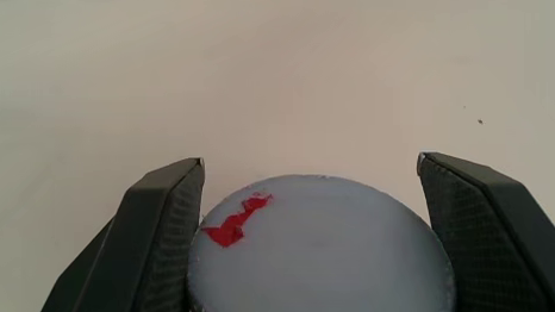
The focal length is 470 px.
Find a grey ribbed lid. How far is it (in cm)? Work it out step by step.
Position in the image: (322, 288)
Edges: (188, 279), (453, 305)
Span in the image = √((453 − 188)² + (305 − 279)²) = 266 px
Actual span ≈ 4.2 cm
Distance from the camera = focal length × actual span ÷ span in the image = 470 × 4.2 ÷ 266 = 7.4 cm
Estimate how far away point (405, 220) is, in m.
0.09
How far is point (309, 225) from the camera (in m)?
0.08
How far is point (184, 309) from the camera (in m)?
0.07
